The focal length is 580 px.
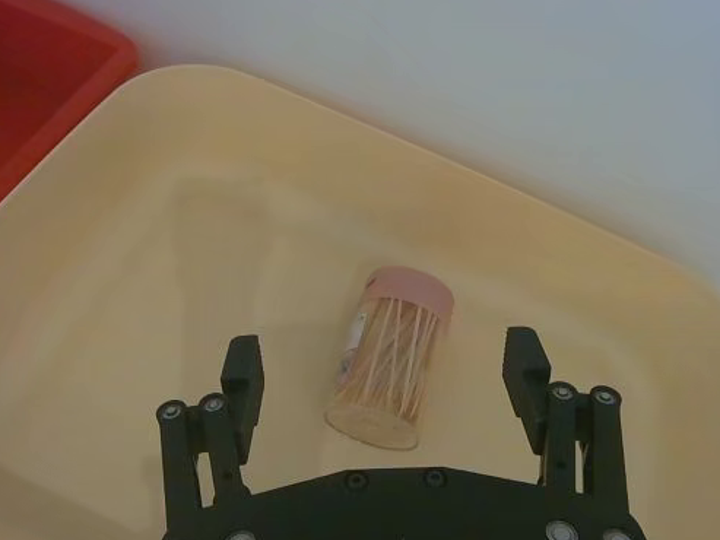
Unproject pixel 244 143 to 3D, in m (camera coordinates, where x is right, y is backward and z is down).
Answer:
(-0.063, -0.313, -0.070)

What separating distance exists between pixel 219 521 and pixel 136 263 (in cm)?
21.7

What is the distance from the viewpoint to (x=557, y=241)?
0.291 meters

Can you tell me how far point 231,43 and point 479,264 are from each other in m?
0.183

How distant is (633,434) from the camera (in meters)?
0.311

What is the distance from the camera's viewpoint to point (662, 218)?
285 mm

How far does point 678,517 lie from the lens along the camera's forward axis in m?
0.286

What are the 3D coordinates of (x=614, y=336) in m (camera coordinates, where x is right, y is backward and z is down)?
(0.143, -0.323, 0.037)

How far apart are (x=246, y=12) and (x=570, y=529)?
27.0 centimetres

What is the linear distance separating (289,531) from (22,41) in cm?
31.9

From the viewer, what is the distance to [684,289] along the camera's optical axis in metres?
0.285

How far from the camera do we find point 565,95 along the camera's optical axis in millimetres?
253

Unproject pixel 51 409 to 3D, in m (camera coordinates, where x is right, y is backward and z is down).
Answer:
(-0.136, -0.255, 0.062)

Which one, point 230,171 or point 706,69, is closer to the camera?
point 706,69

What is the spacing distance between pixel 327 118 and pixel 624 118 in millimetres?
138

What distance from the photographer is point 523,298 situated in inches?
12.91

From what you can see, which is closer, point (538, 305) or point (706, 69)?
point (706, 69)

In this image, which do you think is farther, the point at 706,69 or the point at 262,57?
the point at 262,57

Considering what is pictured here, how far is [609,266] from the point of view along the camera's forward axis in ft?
0.956

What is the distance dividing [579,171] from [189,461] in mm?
230

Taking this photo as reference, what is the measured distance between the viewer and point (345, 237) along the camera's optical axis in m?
0.333
